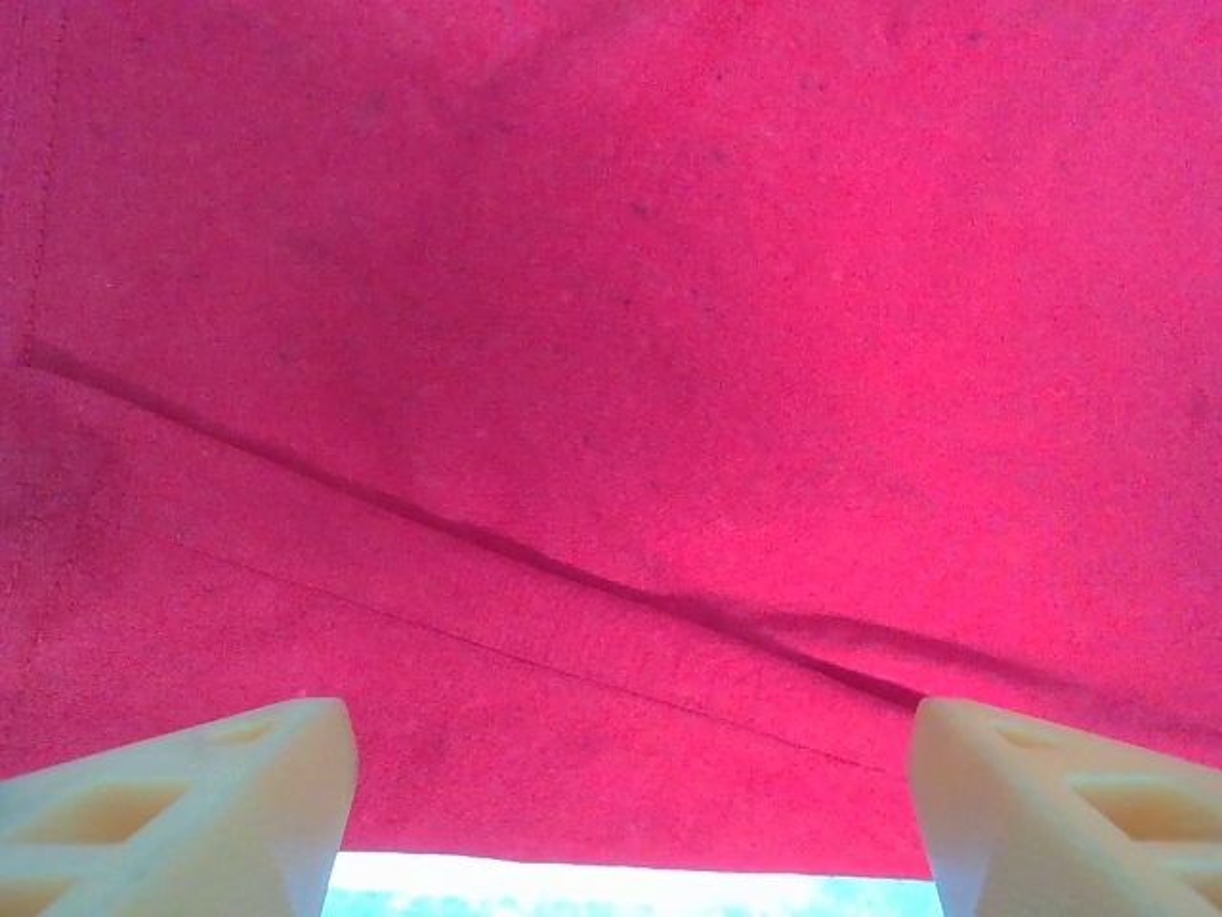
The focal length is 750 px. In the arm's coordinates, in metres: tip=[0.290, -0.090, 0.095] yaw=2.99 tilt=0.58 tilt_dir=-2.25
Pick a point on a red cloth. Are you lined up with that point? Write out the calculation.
Red cloth: pixel (631, 396)
Where the gripper would land: (520, 631)
Offset right in the picture ~ 0.024 m
Offset up in the picture ~ 0.053 m
Picture right, in the arm's axes = (cos(yaw), sin(yaw)) = (cos(2.99), sin(2.99)) = (-0.989, 0.151)
Picture up, in the arm's axes = (-sin(yaw), cos(yaw)) = (-0.151, -0.989)
Move = offset right * picture right + offset up * picture up = 0.024 * (-0.989, 0.151) + 0.053 * (-0.151, -0.989) = (-0.032, -0.049) m
Goal = tip + move = (0.290, -0.090) + (-0.032, -0.049) = (0.258, -0.139) m
Distance to move = sqrt((-0.032)**2 + (-0.049)**2) = 0.059 m
Lined up (within 0.02 m)? 0.059 >= 0.02, so no
